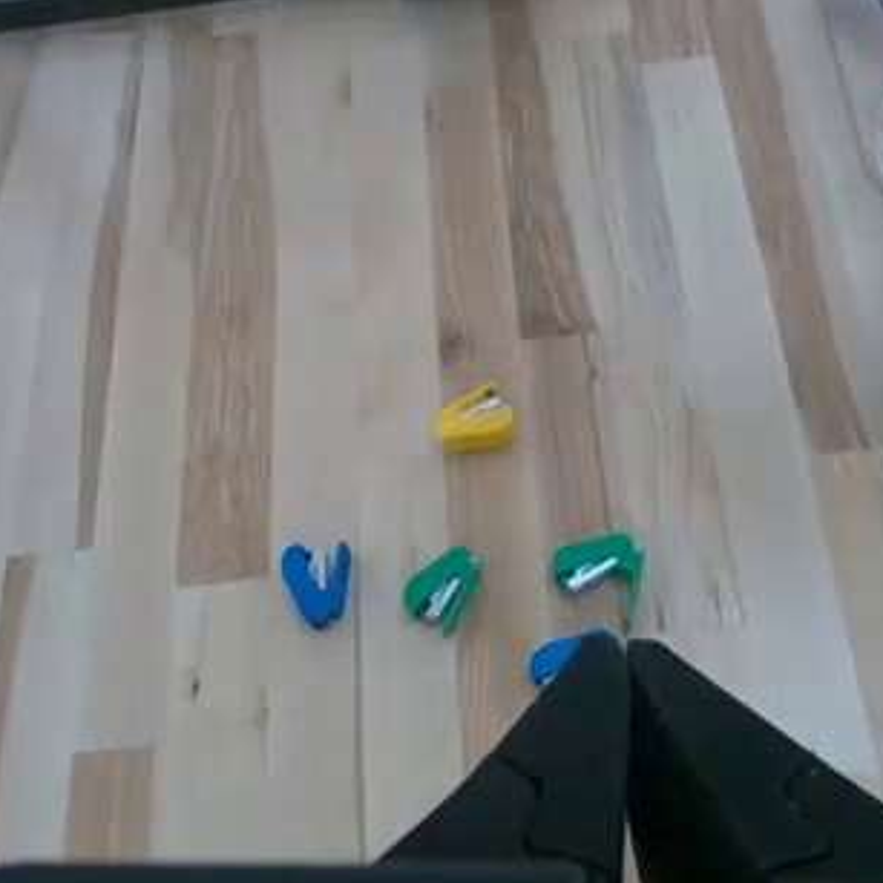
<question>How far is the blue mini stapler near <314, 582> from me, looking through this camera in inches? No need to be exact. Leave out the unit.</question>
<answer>17</answer>
